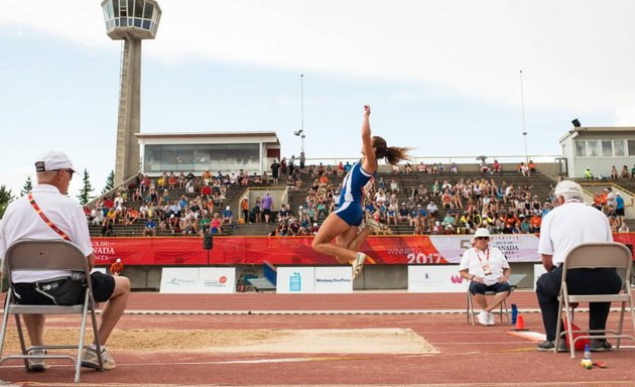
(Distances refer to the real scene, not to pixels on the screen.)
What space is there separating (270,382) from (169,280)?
68.3ft

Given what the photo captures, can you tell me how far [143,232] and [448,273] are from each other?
1410 centimetres

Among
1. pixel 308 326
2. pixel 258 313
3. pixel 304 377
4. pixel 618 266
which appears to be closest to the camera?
pixel 304 377

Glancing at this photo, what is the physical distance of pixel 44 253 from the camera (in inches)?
190

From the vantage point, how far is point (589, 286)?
20.4 ft

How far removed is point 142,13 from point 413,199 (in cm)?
2732

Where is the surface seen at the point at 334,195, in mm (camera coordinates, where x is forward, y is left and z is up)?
(31609, -816, -74)

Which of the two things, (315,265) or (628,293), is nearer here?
(628,293)

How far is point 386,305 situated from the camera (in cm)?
1703

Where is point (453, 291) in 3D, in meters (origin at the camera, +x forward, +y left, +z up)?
(23.12, -4.87, -3.53)

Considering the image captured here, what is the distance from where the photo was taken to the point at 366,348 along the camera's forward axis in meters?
6.85

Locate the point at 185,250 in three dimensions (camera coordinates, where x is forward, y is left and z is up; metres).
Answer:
(26.48, 5.41, -2.34)

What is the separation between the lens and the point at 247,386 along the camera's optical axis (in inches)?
171

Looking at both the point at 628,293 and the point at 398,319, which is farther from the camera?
the point at 398,319

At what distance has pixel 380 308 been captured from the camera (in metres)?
16.0

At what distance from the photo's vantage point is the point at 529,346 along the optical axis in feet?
23.4

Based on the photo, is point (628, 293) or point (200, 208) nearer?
point (628, 293)

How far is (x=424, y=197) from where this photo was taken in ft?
108

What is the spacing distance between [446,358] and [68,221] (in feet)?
11.6

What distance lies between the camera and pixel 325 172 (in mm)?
37125

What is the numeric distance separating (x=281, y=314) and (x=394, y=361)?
8.23 metres

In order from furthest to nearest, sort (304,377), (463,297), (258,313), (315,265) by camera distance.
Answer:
1. (315,265)
2. (463,297)
3. (258,313)
4. (304,377)

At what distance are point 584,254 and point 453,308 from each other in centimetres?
958
